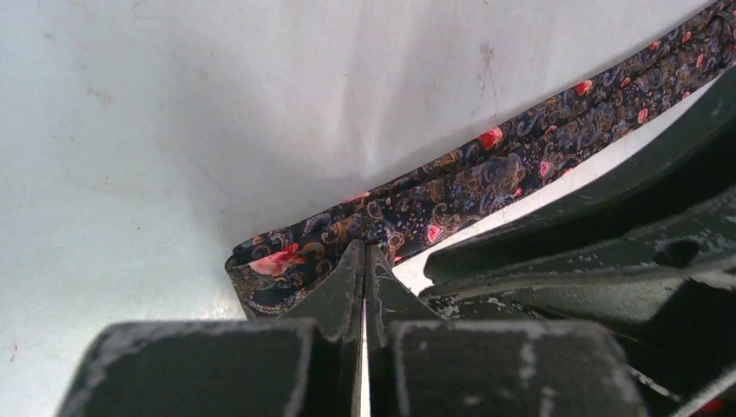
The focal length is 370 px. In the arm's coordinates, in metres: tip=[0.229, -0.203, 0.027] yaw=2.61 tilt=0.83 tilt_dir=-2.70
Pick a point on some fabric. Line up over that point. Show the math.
Fabric: at (404, 215)
Where the gripper would land: (338, 238)
Error right in the image ≈ 0.031 m
Error up in the image ≈ 0.009 m
Image right, in the arm's axes = (cos(yaw), sin(yaw)) = (cos(2.61), sin(2.61)) = (-0.862, 0.507)
Image up, in the arm's axes = (-sin(yaw), cos(yaw)) = (-0.507, -0.862)
Move = error right · image right + error up · image up = 0.031 · (-0.862, 0.507) + 0.009 · (-0.507, -0.862) = (-0.031, 0.008) m
Target = tip + move = (0.229, -0.203) + (-0.031, 0.008) = (0.198, -0.195) m
Distance to move = √((-0.031)² + 0.008²) = 0.032 m
Lined up before the move (within 0.02 m)? 0.032 ≥ 0.02, so no
